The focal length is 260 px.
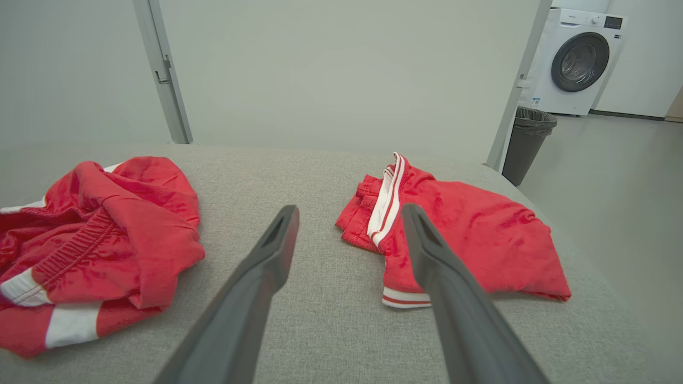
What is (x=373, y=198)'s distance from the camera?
0.993 feet

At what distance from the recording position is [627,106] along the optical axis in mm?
2271

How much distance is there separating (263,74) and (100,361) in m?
0.691

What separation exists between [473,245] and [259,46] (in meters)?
0.692

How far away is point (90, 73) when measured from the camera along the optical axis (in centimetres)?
74.3

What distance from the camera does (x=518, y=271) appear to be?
0.230m

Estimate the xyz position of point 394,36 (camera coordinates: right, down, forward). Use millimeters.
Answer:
(132, -378, 641)

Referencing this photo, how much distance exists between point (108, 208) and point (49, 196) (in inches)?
5.62

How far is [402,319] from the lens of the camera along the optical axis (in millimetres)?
218

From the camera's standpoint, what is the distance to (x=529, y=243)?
254mm

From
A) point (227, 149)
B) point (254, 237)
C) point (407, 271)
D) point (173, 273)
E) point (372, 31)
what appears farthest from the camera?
point (372, 31)

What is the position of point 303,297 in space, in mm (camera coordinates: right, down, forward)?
(-32, 92, 228)

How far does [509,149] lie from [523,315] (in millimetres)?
1076

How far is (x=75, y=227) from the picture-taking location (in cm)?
22.9

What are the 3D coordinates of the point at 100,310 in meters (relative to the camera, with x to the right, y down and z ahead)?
(-0.178, 0.089, 0.189)

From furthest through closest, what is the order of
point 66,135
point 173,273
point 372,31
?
point 66,135
point 372,31
point 173,273

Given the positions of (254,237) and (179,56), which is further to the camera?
(179,56)

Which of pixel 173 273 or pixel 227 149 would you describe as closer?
pixel 173 273

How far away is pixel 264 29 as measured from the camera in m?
0.657

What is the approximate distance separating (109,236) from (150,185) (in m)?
0.072

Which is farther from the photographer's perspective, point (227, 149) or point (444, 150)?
point (444, 150)

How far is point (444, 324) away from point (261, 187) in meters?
0.322

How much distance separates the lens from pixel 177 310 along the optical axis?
214 millimetres
